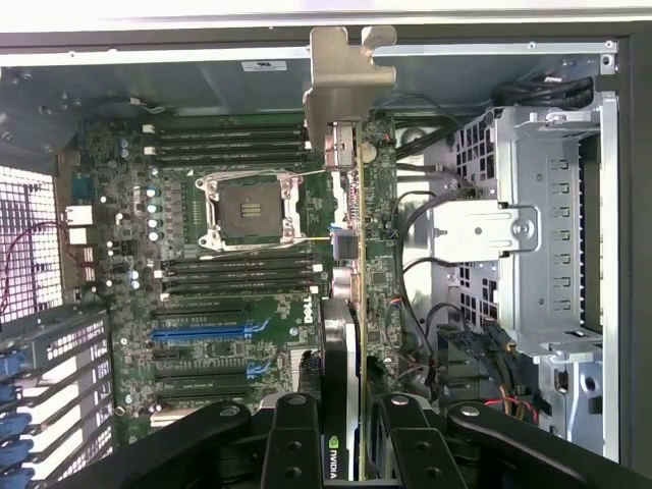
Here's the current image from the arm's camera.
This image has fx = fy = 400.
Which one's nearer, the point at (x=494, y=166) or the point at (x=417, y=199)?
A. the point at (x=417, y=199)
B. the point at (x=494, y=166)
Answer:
B
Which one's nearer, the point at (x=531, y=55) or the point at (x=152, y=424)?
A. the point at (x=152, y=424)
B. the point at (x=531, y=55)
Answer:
B
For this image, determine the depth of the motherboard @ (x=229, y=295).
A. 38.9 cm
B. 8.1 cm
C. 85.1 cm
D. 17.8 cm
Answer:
A
